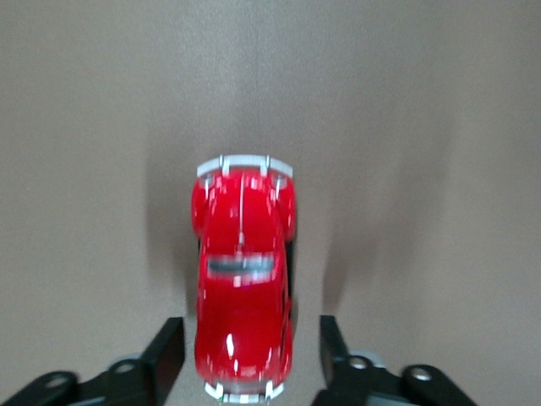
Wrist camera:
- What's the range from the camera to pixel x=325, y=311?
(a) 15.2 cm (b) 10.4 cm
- a
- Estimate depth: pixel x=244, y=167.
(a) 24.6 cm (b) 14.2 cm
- b
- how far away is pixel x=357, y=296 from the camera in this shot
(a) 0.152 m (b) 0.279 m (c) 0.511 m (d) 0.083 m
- a
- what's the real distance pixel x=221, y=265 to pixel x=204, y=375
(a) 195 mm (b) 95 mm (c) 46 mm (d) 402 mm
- c
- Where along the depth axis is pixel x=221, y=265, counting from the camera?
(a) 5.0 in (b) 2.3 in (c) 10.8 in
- a
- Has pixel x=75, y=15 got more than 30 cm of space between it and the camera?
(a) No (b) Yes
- a
